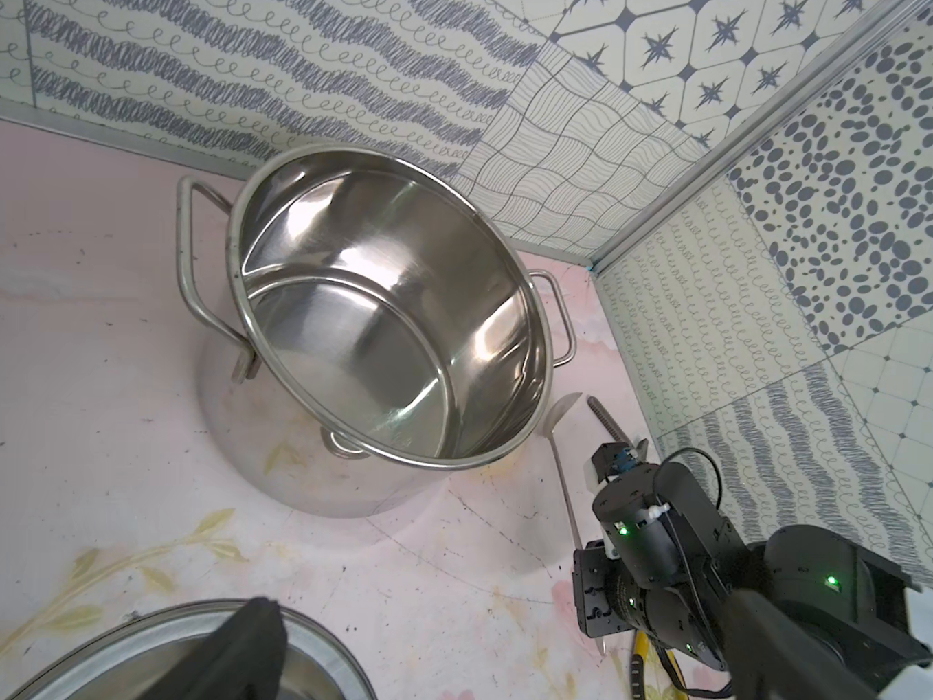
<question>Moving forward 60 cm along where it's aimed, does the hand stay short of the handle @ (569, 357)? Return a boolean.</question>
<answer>False</answer>
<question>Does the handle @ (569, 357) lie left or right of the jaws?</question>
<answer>Right.</answer>
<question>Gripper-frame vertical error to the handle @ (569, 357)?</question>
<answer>10.9 cm down.</answer>
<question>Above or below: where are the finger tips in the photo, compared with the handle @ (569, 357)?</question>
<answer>Below.</answer>
